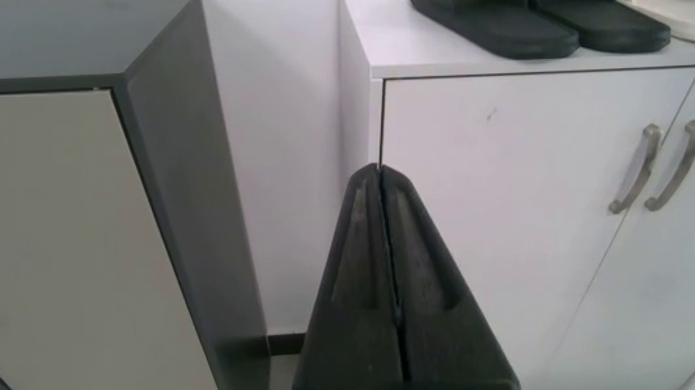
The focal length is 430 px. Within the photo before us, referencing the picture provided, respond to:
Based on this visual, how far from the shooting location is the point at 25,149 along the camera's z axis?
1.119ft

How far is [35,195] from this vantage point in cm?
36.8

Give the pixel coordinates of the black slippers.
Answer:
[516, 3]

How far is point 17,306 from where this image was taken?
44.7 centimetres

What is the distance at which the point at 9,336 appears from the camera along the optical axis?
47.5cm

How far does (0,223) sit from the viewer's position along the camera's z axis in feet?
1.249

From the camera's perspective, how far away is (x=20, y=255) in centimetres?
40.6
